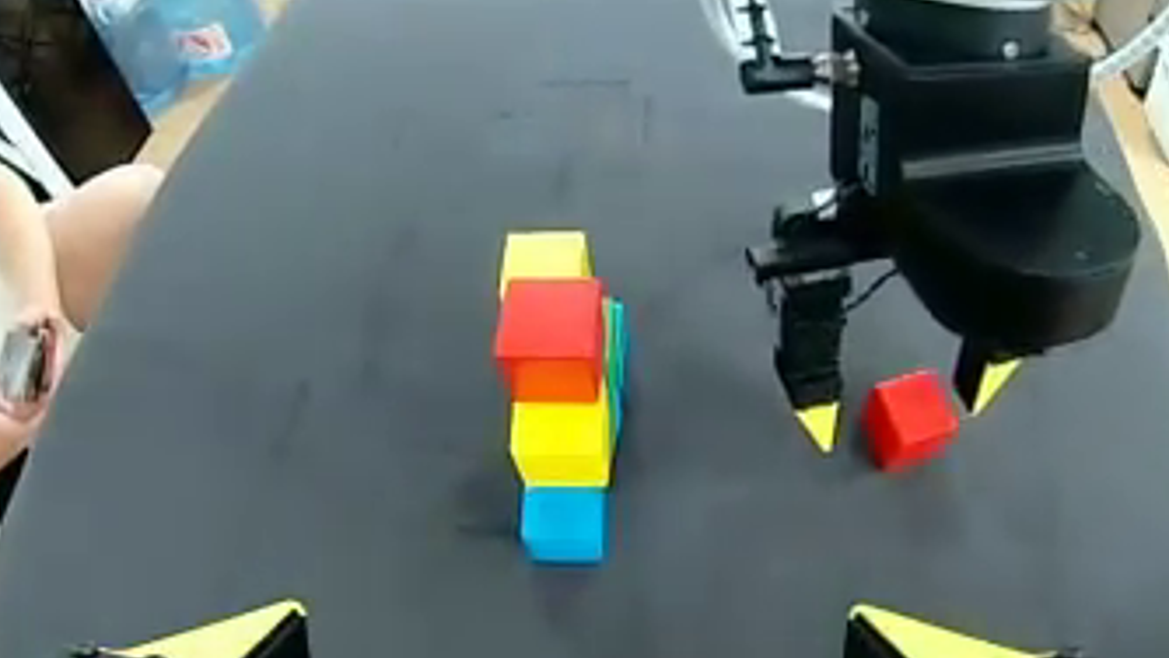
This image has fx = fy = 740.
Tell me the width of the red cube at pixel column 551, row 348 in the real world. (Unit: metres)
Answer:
Looks like 0.033 m.
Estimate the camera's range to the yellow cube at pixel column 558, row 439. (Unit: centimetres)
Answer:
About 23.7 cm.
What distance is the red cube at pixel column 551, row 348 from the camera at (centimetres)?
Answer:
Depth: 22.2 cm.
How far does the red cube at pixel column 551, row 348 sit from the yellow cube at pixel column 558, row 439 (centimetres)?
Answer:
I'd say 3.3 cm.
